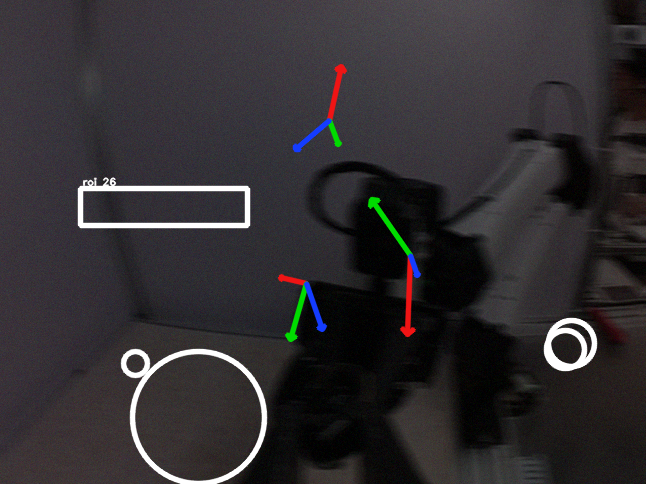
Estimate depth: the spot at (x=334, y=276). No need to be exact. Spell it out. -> Six hundred ninety-nine millimetres
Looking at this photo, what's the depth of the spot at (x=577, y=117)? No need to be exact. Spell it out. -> Four hundred ninety millimetres
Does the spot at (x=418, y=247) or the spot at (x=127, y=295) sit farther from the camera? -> The spot at (x=127, y=295)
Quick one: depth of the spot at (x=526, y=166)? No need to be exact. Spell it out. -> Three hundred fifty-six millimetres
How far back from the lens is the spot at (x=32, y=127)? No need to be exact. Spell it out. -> Five hundred nine millimetres
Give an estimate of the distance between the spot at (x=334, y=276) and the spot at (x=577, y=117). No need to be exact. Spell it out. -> Five hundred fifty-four millimetres
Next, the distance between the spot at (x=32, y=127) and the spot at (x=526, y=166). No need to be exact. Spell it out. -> Eight hundred twenty-seven millimetres
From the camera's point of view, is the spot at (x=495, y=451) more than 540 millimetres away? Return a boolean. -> False
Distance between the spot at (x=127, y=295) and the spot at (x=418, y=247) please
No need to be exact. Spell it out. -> Eight hundred twenty-seven millimetres
